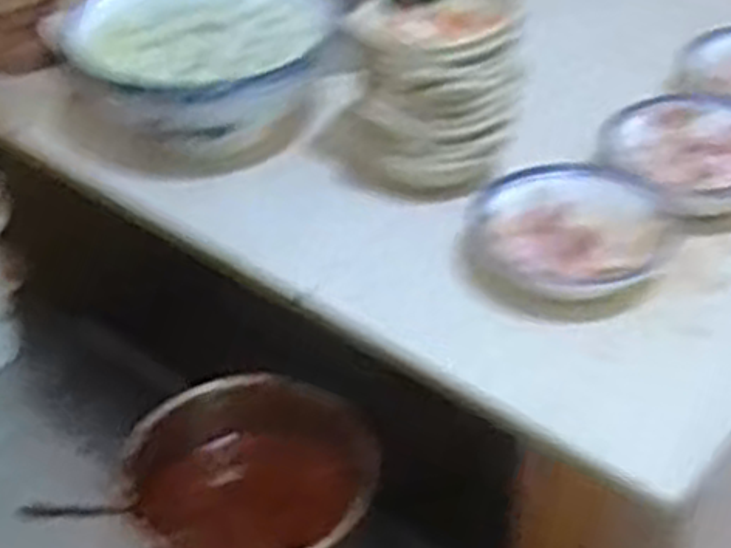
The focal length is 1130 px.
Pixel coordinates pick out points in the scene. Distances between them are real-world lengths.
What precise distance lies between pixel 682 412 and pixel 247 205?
13.93 inches

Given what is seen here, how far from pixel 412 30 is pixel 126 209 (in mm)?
251

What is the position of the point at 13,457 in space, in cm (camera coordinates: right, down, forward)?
(-31.1, 16.2, 97.9)

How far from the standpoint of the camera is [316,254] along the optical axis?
0.809 metres

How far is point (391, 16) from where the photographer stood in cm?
81.6

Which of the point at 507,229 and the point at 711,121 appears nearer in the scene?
the point at 507,229

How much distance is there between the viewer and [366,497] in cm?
77.9

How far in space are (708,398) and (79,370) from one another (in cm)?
62.4

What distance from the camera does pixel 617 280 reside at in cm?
73.5

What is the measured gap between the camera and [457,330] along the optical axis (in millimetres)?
732

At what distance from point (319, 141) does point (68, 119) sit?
8.81 inches

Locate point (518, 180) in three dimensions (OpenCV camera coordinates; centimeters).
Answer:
(10.4, -6.4, 79.2)

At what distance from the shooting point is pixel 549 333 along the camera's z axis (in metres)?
0.723

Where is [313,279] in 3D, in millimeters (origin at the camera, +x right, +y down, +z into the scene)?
(-36, 4, 789)

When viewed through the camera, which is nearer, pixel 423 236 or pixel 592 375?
pixel 592 375

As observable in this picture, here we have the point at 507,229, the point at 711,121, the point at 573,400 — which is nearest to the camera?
the point at 573,400

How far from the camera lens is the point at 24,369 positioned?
3.423ft

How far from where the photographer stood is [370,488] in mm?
779

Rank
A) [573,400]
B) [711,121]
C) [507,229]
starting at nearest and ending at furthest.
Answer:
[573,400], [507,229], [711,121]

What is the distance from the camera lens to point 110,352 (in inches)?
44.32

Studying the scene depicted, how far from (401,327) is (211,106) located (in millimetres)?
212

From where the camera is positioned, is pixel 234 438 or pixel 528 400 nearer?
pixel 528 400

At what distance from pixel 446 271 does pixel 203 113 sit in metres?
0.206
